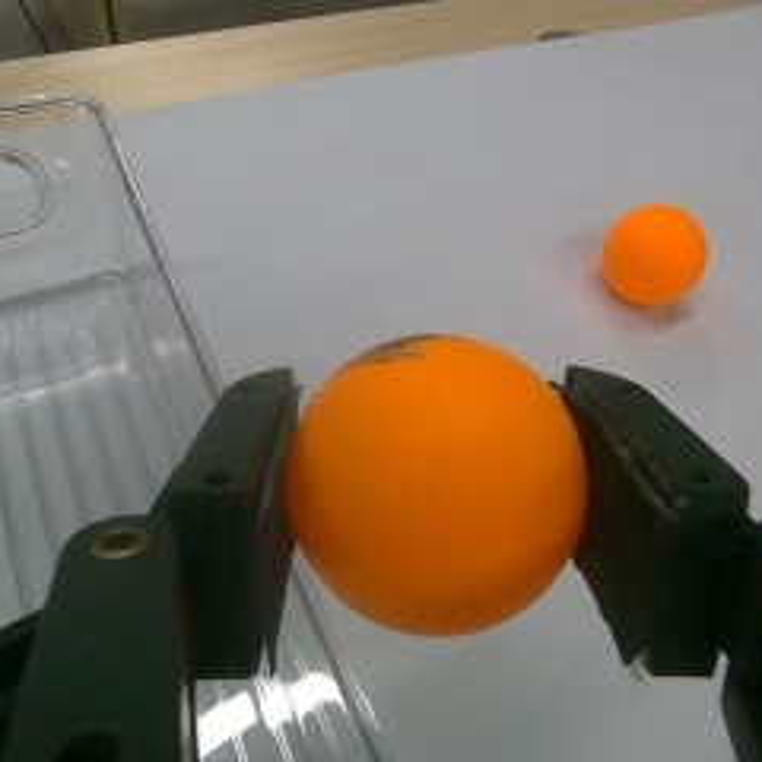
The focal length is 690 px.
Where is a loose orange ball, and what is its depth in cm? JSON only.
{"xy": [655, 252], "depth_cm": 26.3}
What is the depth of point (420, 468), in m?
0.069
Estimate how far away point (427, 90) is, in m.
0.368
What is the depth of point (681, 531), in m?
0.067
